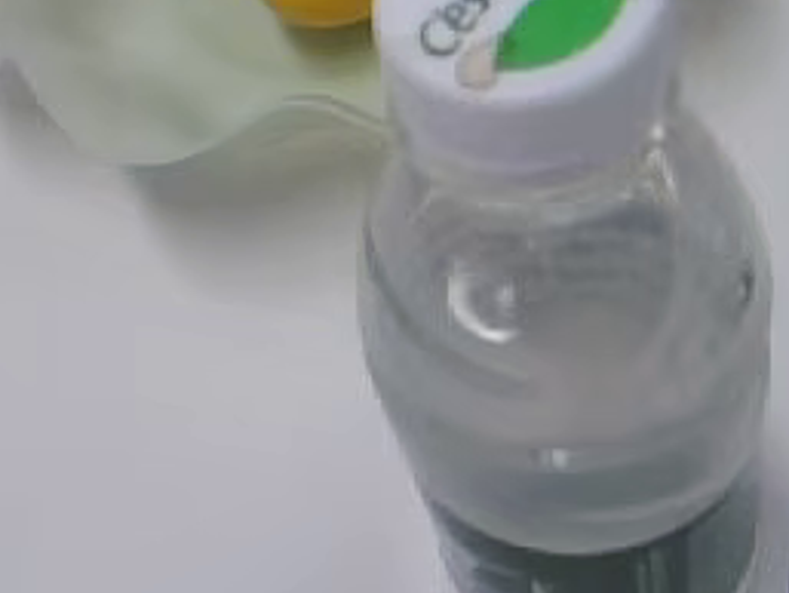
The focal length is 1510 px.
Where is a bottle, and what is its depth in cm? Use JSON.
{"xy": [566, 259], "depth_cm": 18.4}
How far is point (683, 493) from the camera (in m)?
0.216
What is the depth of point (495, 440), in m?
0.201
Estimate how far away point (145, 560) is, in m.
0.321
